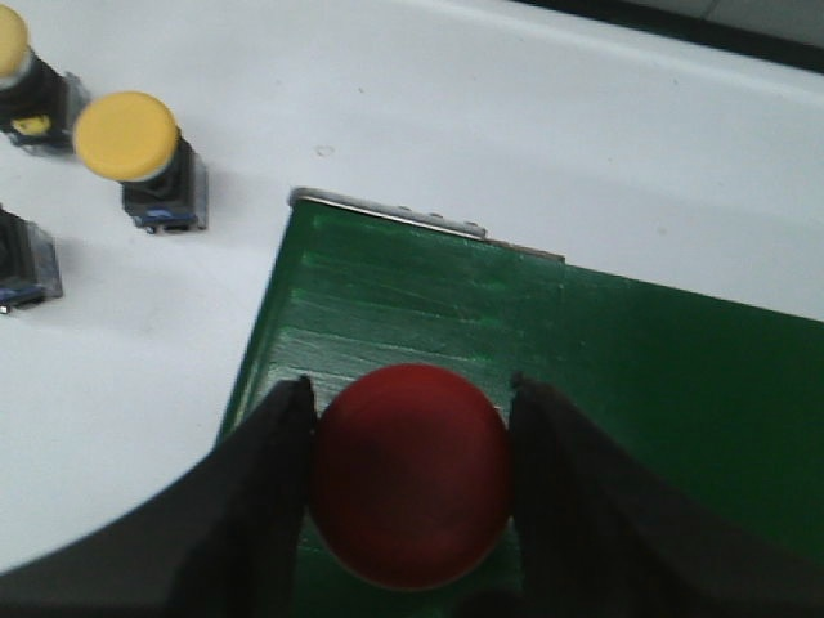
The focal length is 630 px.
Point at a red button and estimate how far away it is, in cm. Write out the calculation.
Position in the image: (410, 475)
Edges: (410, 365), (410, 589)
Size in the image = 589 - 365 = 224 px
Physical size: about 3.9 cm
Distance = focal length * physical size / size in the image = 630 * 3.9 / 224 = 11.0 cm
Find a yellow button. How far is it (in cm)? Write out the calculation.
Position in the image: (126, 129)
Edges: (126, 92), (126, 180)
Size in the image = 180 - 92 = 88 px
Physical size: about 3.7 cm
Distance = focal length * physical size / size in the image = 630 * 3.7 / 88 = 26.5 cm
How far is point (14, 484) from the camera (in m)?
0.283
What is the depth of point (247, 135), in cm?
33.0
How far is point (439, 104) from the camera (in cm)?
34.0
